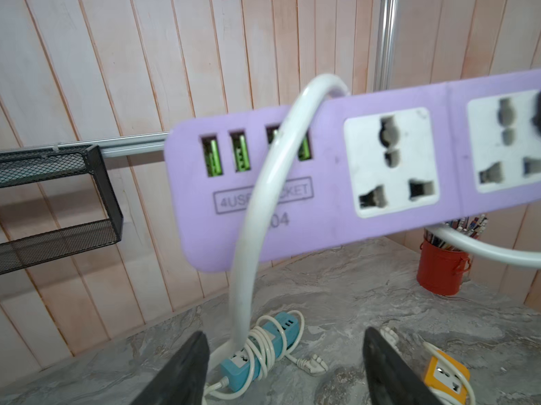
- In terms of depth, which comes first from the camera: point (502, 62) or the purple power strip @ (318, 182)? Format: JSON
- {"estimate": "purple power strip @ (318, 182)"}
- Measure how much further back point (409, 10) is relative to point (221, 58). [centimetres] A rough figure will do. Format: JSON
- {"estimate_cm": 9}
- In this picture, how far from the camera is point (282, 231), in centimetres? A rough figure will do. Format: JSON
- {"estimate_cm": 8}
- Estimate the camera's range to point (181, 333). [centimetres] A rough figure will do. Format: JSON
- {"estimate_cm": 50}
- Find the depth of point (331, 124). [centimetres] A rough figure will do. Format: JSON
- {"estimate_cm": 8}
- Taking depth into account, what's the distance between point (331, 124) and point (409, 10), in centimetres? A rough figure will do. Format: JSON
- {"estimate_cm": 77}
